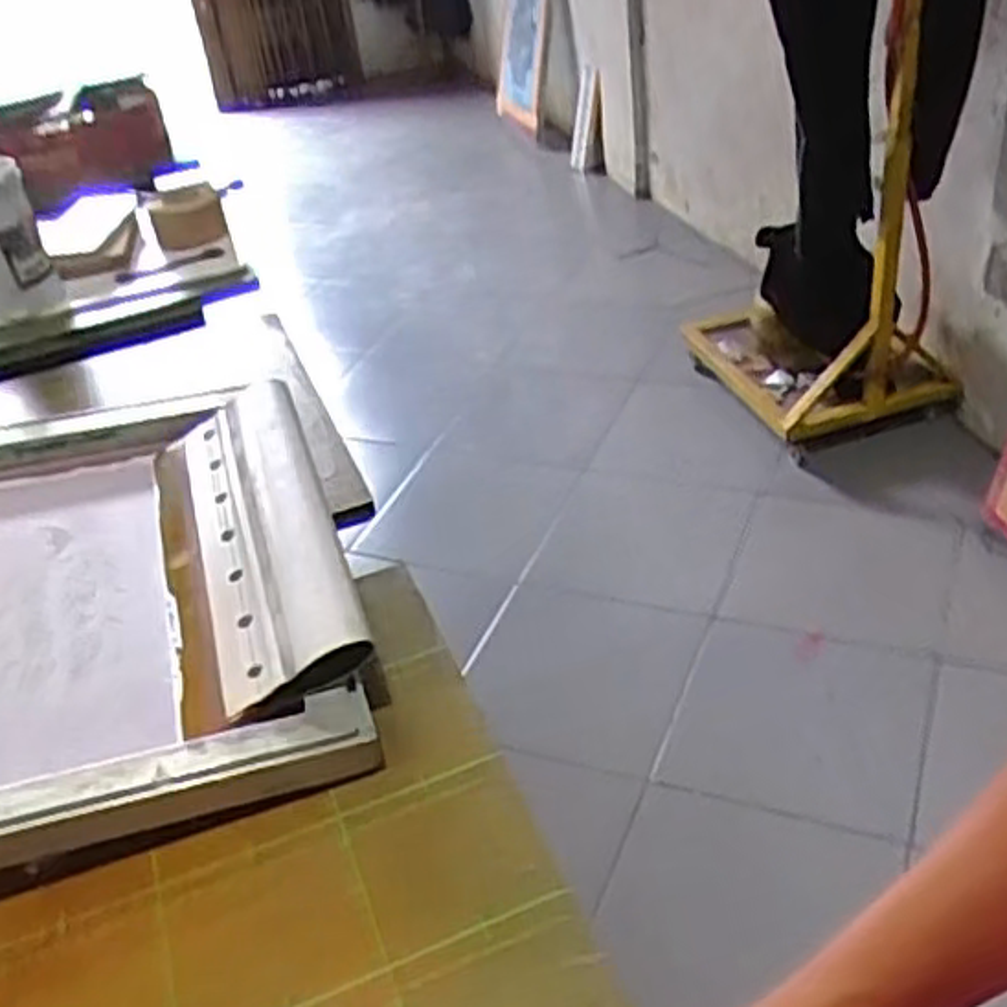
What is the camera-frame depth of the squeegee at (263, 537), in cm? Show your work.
Opposite edges: (201, 420), (297, 711)
Actual size across the line of sight ≈ 22.5 cm
Size in pixels = √((297 - 201)² + (711 - 420)²) = 306 px
Focal length ≈ 1090 px
Distance from the camera = focal length · actual size / size in pixels = 1090 · 22.5 / 306 = 80.1 cm
